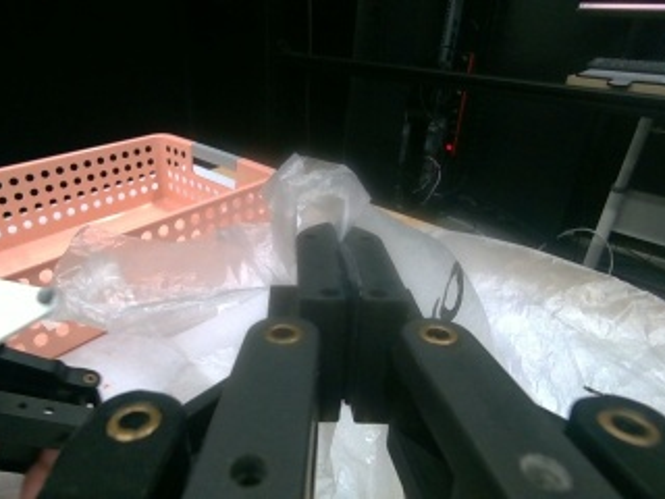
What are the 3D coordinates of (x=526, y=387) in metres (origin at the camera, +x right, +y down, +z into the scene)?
(0.123, 0.088, 0.297)

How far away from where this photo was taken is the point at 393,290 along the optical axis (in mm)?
84

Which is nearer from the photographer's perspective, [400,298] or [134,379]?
[400,298]

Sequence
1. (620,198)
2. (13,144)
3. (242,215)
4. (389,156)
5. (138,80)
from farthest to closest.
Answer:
(389,156)
(620,198)
(138,80)
(13,144)
(242,215)

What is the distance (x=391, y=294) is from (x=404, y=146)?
73.78 inches

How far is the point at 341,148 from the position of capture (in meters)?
1.568

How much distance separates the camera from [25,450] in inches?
6.99

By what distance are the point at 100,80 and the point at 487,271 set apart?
3.966ft

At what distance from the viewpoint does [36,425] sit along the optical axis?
16.9 centimetres

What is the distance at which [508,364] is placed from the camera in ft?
1.029

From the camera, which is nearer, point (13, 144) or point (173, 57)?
point (13, 144)

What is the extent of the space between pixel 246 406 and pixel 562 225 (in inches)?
72.88

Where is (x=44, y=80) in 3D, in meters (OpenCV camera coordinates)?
(-0.724, -0.427, 1.078)

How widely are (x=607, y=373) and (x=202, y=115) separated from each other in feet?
5.235

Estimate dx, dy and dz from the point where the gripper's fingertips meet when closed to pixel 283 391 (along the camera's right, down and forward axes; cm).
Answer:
(-0.7, 1.2, -5.3)

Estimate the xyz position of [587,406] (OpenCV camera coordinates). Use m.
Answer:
(0.033, 0.021, 0.062)

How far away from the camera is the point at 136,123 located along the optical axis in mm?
1352

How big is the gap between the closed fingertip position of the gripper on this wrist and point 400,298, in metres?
0.034

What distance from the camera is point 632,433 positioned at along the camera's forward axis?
0.060 meters

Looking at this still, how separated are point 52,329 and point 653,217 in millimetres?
1674

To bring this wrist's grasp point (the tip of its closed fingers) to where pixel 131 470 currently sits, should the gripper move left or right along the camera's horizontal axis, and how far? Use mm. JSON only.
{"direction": "left", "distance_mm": 22}

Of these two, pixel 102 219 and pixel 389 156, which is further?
pixel 389 156

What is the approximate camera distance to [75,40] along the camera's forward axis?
1.121m

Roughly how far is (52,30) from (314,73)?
2.324 feet

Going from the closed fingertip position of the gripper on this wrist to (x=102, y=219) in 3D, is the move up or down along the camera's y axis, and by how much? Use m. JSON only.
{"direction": "up", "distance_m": 0.041}

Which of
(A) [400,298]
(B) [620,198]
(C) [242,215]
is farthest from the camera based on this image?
(B) [620,198]

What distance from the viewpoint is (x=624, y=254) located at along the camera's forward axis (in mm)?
1573
